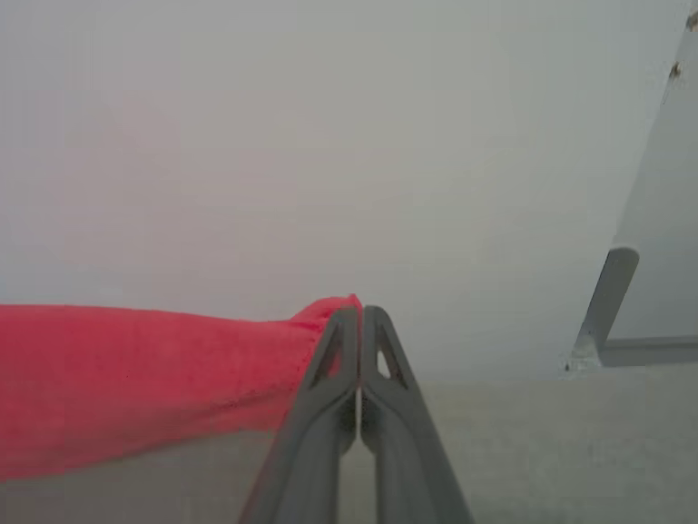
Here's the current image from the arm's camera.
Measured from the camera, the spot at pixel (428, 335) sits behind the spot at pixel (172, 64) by 17.3 centimetres.
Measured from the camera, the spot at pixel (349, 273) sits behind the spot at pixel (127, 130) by 9.2 centimetres.
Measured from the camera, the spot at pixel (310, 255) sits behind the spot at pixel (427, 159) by 5.9 centimetres.
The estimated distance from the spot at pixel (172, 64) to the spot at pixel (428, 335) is 32.8 centimetres.
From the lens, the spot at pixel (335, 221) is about 36.7 centimetres away.
